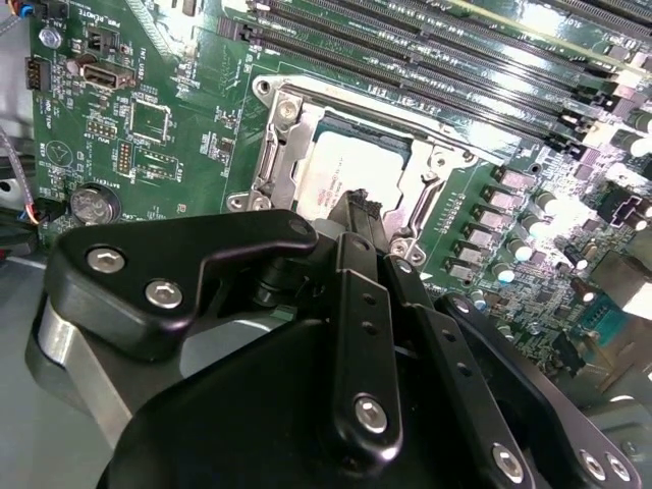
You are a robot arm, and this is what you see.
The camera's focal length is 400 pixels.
> Give me the depth of the spot at <576, 114>. [inches] No need to be exact.
approximately 6 in
> Give me the depth of the spot at <162, 263>. [inches] No need to be exact.
approximately 3 in
> Give me the depth of the spot at <489, 309>. [inches] No need to be exact.
approximately 9 in
> Give me the depth of the spot at <259, 200>. [inches] No need to be exact.
approximately 7 in
> Give me the depth of the spot at <56, 60>. [inches] No need to be exact.
approximately 7 in
> Give me the depth of the spot at <17, 411>. [inches] No need to be exact.
approximately 6 in
